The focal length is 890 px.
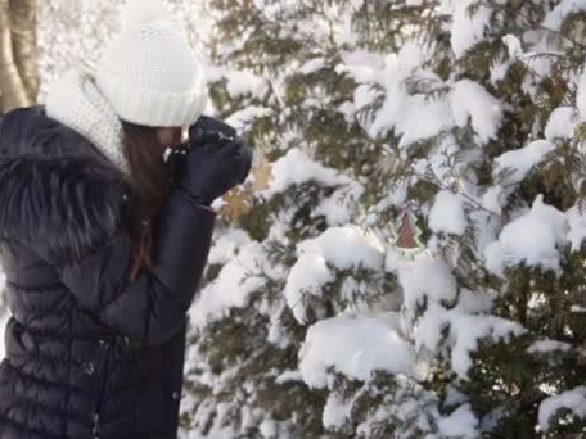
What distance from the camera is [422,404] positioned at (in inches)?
124

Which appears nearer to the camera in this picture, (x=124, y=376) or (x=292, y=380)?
(x=124, y=376)

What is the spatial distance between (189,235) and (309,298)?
4.73 feet

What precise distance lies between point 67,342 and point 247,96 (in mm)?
2451

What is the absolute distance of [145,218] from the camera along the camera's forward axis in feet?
6.60

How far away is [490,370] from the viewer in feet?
10.2

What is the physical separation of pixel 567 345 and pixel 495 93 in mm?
900

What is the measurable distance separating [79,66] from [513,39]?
1.33 metres

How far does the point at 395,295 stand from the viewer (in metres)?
3.43

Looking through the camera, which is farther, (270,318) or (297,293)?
(270,318)

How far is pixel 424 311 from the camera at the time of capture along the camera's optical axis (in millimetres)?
3115

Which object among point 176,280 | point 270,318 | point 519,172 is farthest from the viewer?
point 270,318

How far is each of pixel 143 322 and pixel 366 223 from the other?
59.7 inches

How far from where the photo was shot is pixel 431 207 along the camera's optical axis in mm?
2948

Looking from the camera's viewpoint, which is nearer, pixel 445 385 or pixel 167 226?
pixel 167 226

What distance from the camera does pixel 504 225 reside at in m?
2.92

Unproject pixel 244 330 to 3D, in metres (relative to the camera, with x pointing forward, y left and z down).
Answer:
(4.16, 0.23, 0.52)

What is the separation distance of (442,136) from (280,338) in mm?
1271

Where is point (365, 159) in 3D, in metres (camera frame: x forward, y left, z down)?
(3.77, -0.31, -0.25)

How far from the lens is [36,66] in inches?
288

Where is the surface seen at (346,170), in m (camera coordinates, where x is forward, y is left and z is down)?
(3.89, -0.23, -0.22)

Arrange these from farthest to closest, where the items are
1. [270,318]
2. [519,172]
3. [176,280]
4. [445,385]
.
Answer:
[270,318], [445,385], [519,172], [176,280]

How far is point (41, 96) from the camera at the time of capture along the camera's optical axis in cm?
1770
